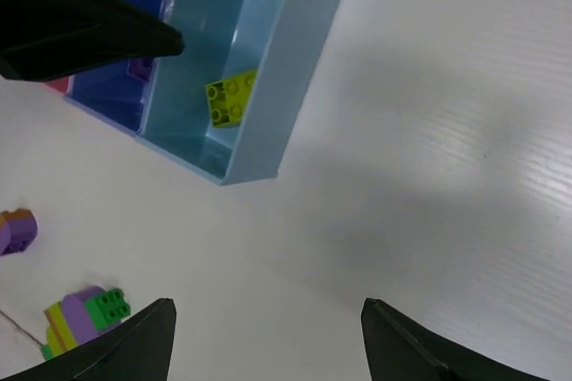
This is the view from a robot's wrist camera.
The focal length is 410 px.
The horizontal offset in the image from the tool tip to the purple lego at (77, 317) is 0.196m left.
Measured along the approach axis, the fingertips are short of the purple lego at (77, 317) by 0.141m.
